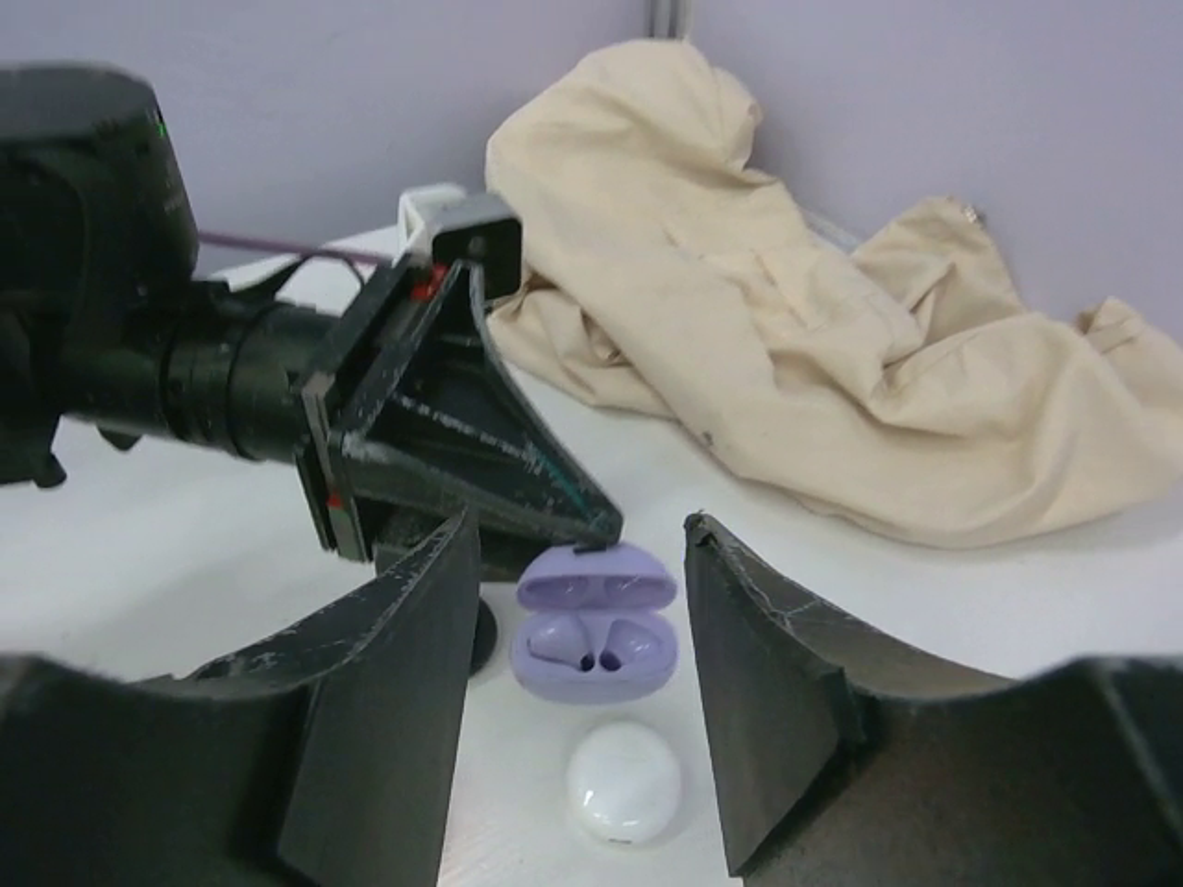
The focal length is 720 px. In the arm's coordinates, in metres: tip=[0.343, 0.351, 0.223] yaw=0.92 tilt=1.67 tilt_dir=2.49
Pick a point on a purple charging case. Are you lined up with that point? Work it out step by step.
Purple charging case: pixel (594, 645)
Going straight down, the gripper lands at: (572, 681)
Offset right in the image: about 0.006 m
Offset up in the image: about 0.009 m
Image right, in the arm's axes = (cos(yaw), sin(yaw)) = (cos(0.92), sin(0.92)) = (0.606, 0.796)
Image up, in the arm's axes = (-sin(yaw), cos(yaw)) = (-0.796, 0.606)
Move = offset right * image right + offset up * image up = 0.006 * (0.606, 0.796) + 0.009 * (-0.796, 0.606) = (-0.004, 0.010) m
New position = tip + move = (0.343, 0.351) + (-0.004, 0.010) = (0.339, 0.361) m
Length of the move = sqrt((-0.004)^2 + 0.010^2) = 0.011 m
Lined up (within 0.02 m)? 0.011 < 0.02, so yes
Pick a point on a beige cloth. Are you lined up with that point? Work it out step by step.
Beige cloth: pixel (884, 383)
Going straight down, the gripper lands at: (572, 681)
Offset right in the image: about 0.189 m
Offset up in the image: about 0.238 m
Image right, in the arm's axes = (cos(yaw), sin(yaw)) = (cos(0.92), sin(0.92)) = (0.606, 0.796)
Image up, in the arm's axes = (-sin(yaw), cos(yaw)) = (-0.796, 0.606)
Move = offset right * image right + offset up * image up = 0.189 * (0.606, 0.796) + 0.238 * (-0.796, 0.606) = (-0.075, 0.295) m
New position = tip + move = (0.343, 0.351) + (-0.075, 0.295) = (0.268, 0.646) m
Length of the move = sqrt((-0.075)^2 + 0.295^2) = 0.304 m
Lined up (within 0.02 m)? 0.304 >= 0.02, so no
